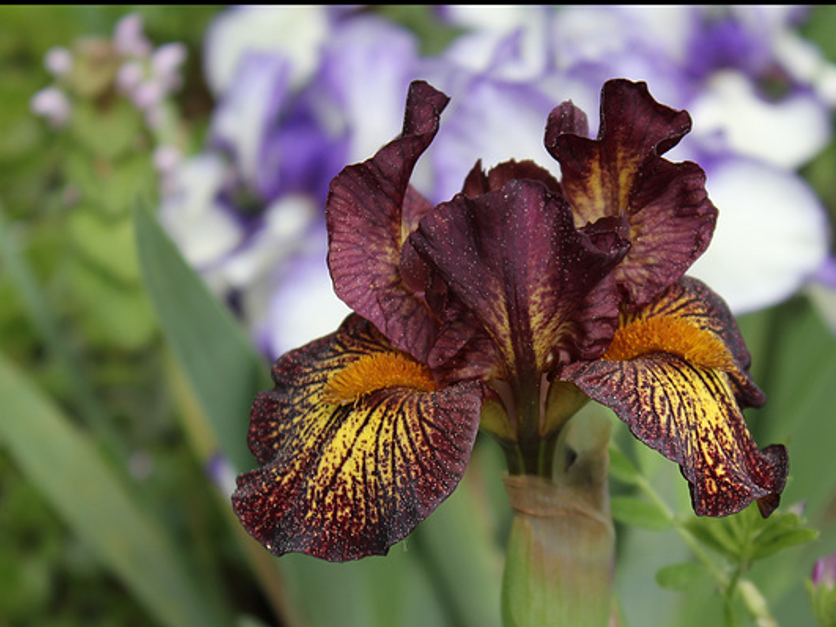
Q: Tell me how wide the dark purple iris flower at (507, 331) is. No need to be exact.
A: roughly 75 mm
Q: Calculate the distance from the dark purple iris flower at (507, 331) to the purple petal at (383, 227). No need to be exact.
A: roughly 24 mm
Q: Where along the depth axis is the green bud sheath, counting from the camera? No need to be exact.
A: roughly 235 mm
